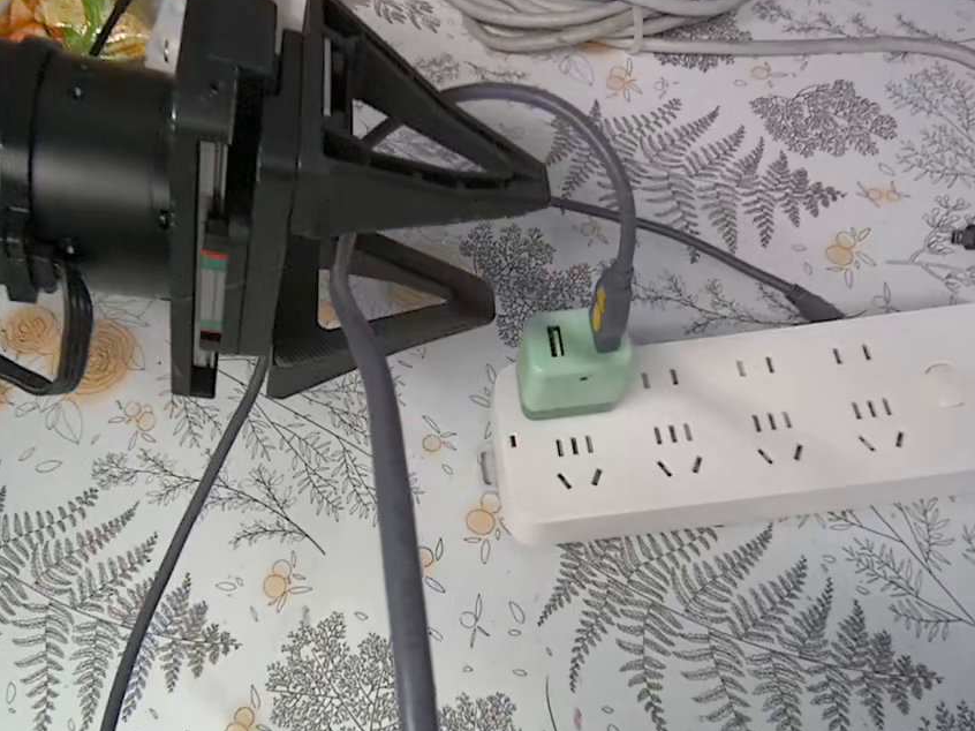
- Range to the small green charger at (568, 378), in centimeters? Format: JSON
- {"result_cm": 31.1}
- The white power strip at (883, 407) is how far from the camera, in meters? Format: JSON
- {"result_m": 0.328}
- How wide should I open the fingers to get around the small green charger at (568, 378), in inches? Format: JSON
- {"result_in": 1.8}
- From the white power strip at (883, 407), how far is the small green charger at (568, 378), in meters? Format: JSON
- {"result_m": 0.138}
